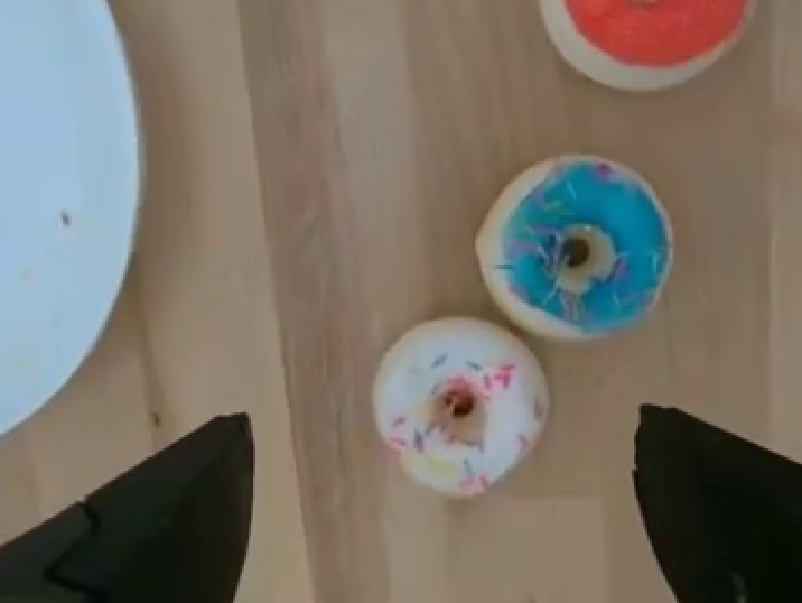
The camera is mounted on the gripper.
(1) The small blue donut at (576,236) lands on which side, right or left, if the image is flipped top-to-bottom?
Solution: right
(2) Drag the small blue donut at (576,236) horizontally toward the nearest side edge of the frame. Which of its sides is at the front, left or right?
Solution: right
